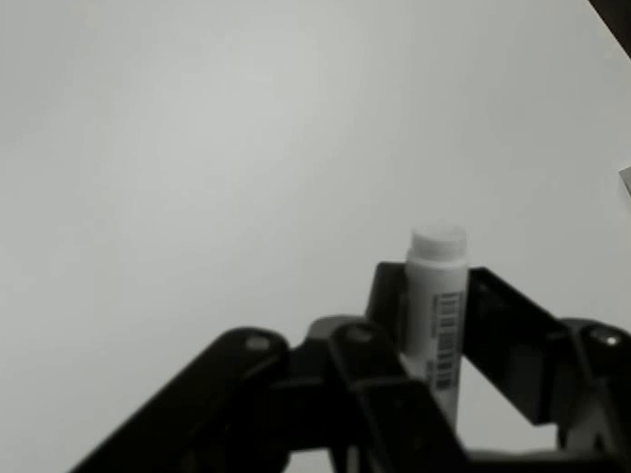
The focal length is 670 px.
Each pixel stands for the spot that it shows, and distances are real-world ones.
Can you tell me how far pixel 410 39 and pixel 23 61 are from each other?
0.27m

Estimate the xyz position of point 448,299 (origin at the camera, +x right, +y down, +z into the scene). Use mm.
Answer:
(31, 15, 155)

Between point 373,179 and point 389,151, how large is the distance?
2.8 centimetres

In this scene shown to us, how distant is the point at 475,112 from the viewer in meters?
0.49

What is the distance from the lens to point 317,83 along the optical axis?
396mm

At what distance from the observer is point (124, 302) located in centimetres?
27.8

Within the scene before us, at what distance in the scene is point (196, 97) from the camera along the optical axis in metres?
0.34

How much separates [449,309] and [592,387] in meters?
0.05

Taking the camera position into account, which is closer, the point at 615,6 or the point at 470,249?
the point at 470,249

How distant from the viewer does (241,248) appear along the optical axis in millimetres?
322

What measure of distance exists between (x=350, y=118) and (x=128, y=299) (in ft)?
0.61

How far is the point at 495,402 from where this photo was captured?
140mm

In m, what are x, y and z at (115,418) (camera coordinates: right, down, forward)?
(-0.077, 0.071, 0.260)

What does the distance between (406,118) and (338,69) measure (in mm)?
57

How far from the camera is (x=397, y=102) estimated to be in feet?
1.43

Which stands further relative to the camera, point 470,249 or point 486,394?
point 470,249

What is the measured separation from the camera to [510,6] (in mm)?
575

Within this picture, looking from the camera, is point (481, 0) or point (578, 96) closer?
point (481, 0)

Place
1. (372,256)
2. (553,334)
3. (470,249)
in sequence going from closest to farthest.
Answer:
1. (553,334)
2. (372,256)
3. (470,249)

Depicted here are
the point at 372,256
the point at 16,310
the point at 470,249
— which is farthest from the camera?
the point at 470,249

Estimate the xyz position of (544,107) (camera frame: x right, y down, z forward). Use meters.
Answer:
(0.189, -0.106, 0.550)

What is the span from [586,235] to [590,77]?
186 millimetres

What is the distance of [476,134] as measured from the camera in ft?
1.56
